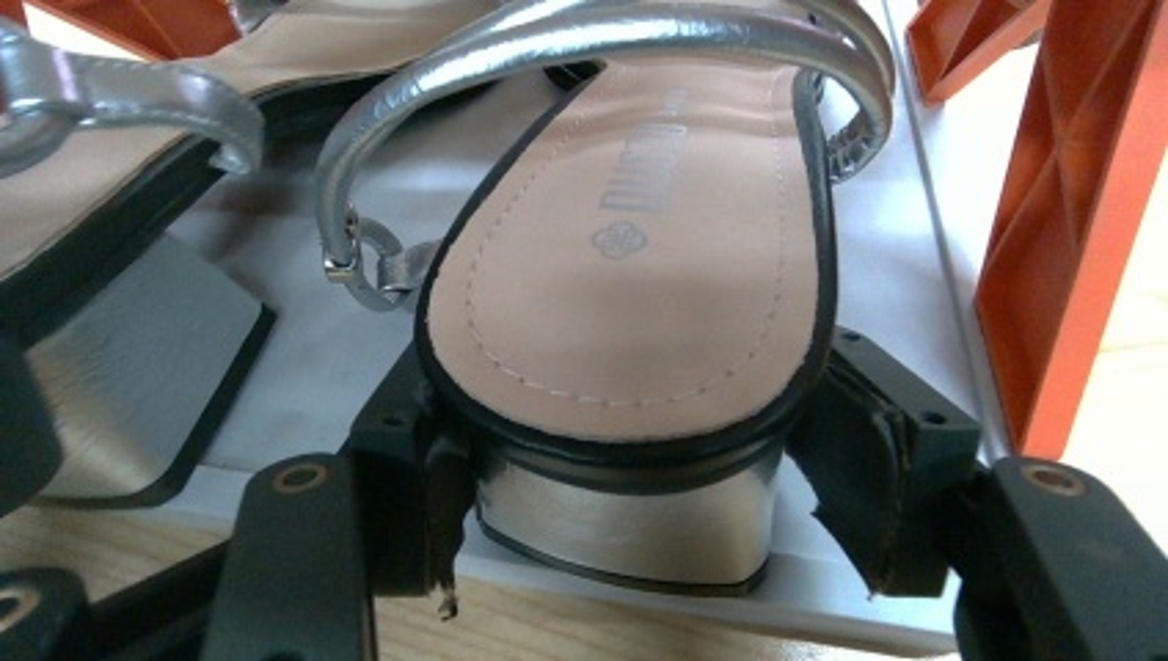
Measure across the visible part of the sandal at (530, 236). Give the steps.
Actual size ≈ 7.2 cm
Endpoints: (317, 178), (832, 320)
Apparent size = √((832 - 317)² + (320 - 178)²) = 534 px
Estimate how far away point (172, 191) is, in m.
0.10
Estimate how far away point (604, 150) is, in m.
0.09
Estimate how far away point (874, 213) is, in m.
0.15
